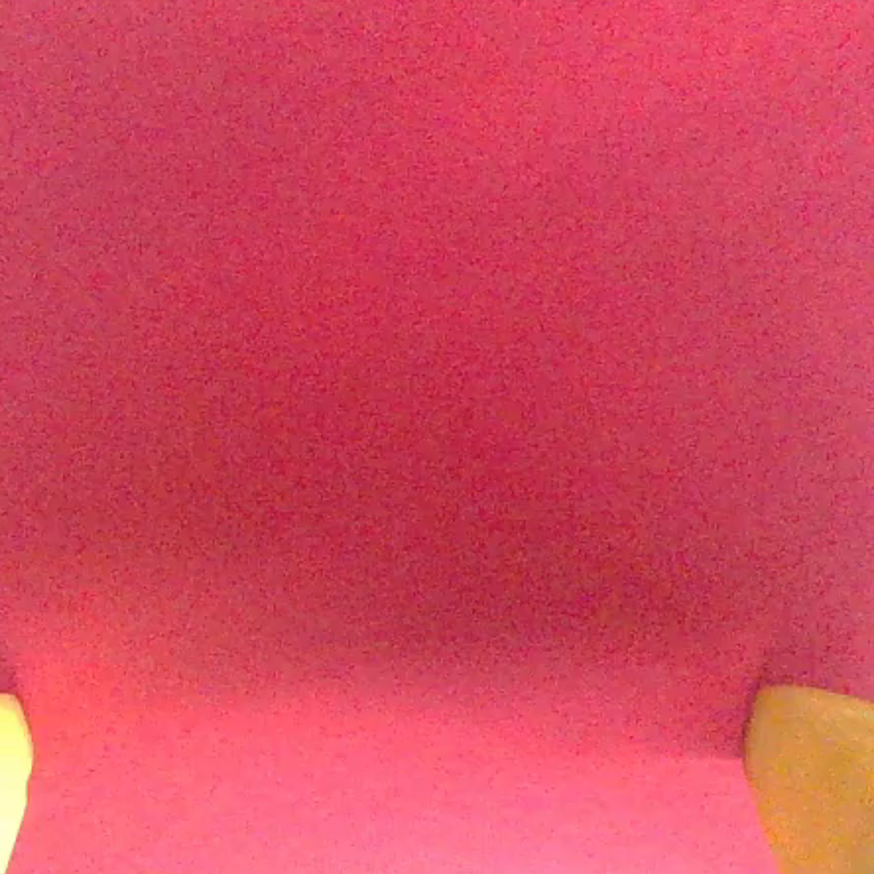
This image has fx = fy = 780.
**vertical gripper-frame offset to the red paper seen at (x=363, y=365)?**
Target offset 4.6 centimeters up.

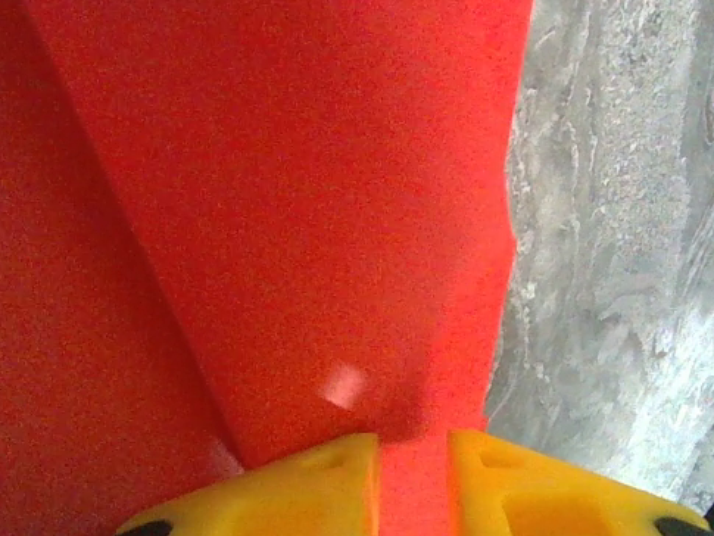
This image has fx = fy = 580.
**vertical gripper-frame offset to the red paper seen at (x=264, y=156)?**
Target offset 5.4 centimeters up.

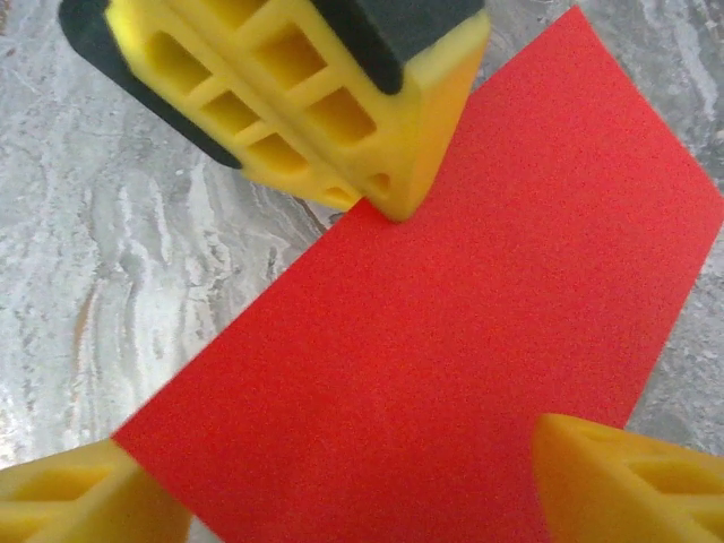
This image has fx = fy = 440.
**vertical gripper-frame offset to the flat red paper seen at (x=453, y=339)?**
Target offset 1.8 centimeters up.

